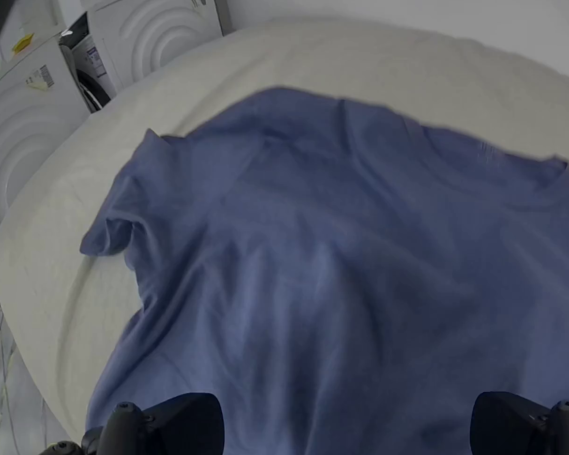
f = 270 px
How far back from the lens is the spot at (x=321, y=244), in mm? 169 millimetres
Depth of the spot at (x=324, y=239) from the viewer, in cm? 17.1 centimetres
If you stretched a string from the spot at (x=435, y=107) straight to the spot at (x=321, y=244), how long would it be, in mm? 225 millimetres
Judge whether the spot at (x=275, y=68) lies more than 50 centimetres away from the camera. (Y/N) N
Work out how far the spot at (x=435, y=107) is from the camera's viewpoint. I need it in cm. 25.3 centimetres
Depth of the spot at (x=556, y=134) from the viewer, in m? 0.201 metres
